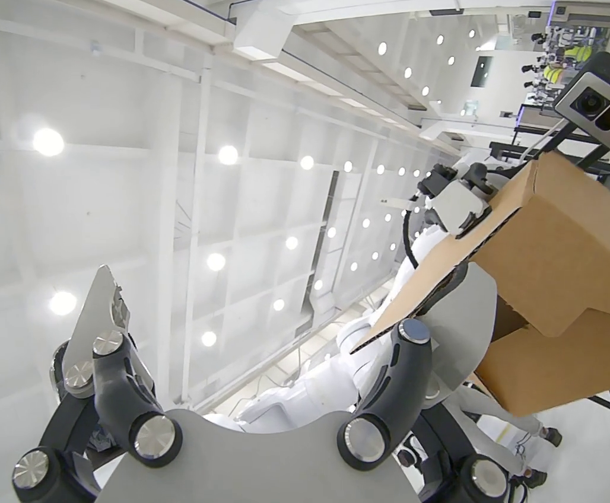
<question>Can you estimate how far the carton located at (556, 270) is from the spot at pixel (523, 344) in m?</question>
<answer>0.05 meters.</answer>
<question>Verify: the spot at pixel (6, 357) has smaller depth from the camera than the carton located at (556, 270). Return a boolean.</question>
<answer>False</answer>
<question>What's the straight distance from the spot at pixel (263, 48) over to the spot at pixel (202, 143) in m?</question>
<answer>1.27 meters.</answer>
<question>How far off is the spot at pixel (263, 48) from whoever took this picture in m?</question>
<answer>3.02 meters.</answer>
